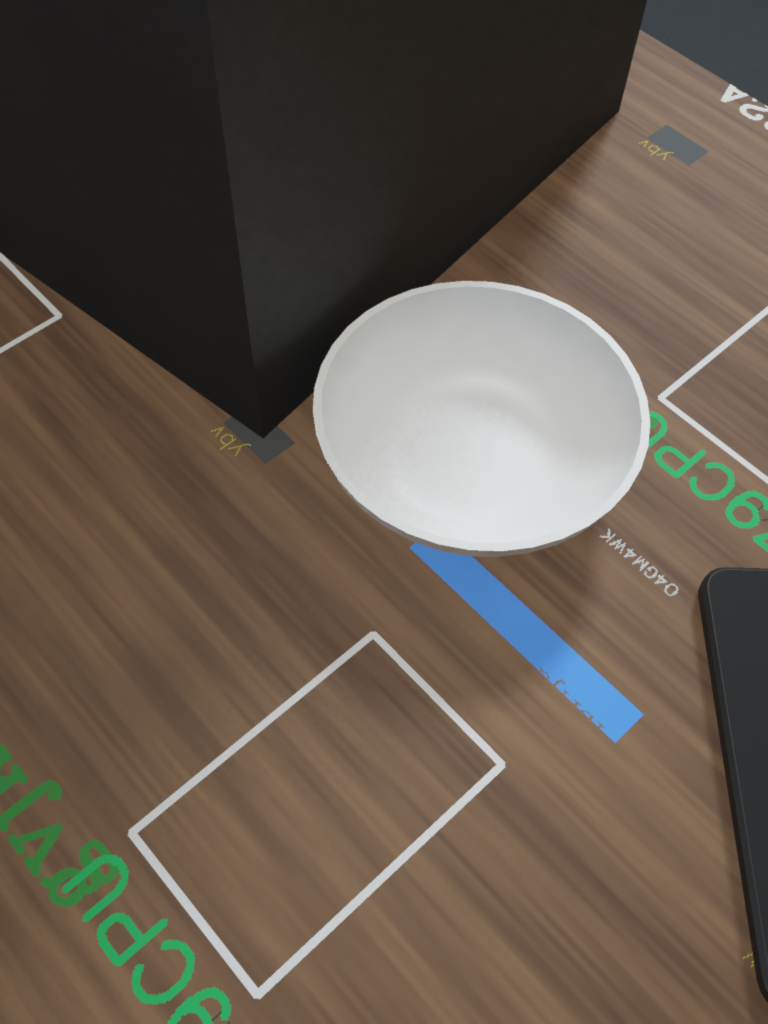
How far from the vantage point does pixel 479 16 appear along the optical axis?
358mm

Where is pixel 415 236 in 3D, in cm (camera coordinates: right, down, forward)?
(1.3, -11.0, 41.4)

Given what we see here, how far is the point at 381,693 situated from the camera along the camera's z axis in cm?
35.2

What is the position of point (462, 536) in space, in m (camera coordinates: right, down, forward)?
(0.028, 0.009, 0.375)

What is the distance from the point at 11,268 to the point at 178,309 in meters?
0.118

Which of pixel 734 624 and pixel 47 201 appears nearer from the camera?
pixel 734 624

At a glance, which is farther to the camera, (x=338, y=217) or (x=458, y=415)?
(x=458, y=415)

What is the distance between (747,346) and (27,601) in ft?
0.999

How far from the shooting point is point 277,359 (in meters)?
0.380

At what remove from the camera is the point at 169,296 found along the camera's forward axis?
0.375 m

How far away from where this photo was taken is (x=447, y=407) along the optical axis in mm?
411

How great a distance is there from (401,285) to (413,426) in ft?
0.210

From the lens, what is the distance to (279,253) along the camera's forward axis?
341 mm

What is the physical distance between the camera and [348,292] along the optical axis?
395 mm

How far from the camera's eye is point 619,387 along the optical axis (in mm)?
392

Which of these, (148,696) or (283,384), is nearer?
(148,696)

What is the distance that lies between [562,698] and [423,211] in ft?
0.637
